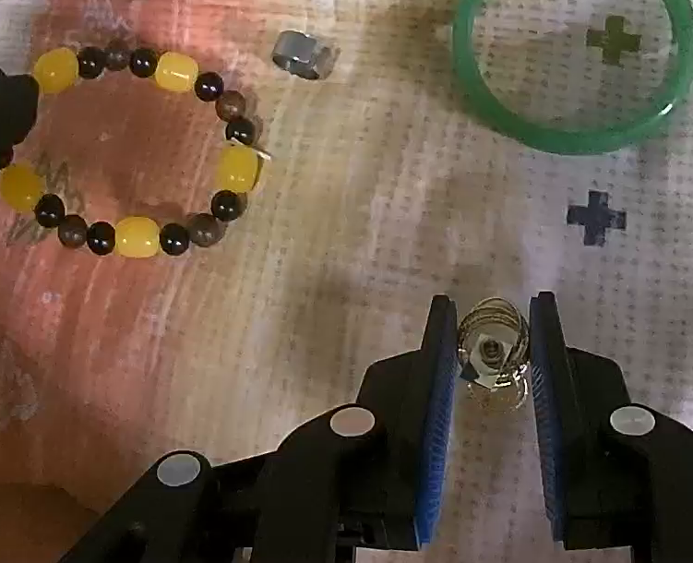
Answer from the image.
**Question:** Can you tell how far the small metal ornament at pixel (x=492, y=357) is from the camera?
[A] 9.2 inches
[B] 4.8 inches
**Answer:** [B]

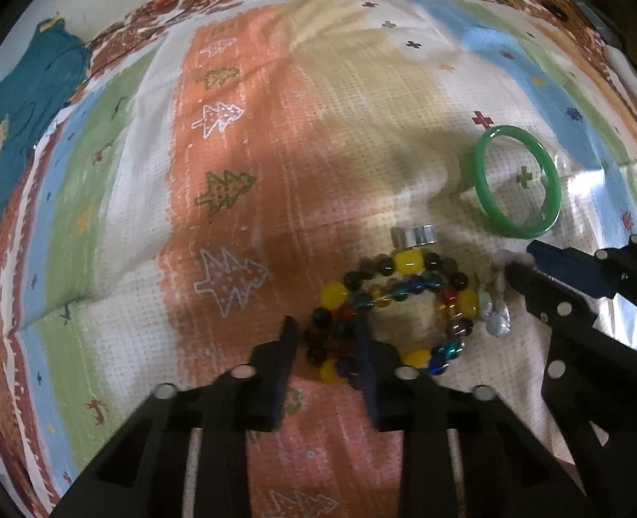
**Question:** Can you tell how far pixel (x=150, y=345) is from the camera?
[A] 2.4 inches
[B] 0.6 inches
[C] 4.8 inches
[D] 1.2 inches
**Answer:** [C]

